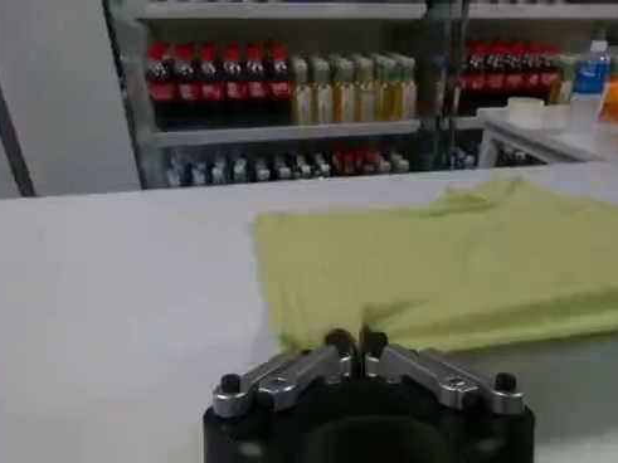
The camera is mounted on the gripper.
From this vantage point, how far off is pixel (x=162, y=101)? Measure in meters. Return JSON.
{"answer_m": 1.27}
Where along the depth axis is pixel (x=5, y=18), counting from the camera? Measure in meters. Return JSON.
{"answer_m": 1.63}
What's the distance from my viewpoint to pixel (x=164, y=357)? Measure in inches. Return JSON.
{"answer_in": 13}
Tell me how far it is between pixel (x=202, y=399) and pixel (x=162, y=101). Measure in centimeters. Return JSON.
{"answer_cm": 116}
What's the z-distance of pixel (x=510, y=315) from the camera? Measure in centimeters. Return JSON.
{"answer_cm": 33}
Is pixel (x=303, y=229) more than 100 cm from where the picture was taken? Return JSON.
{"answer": false}
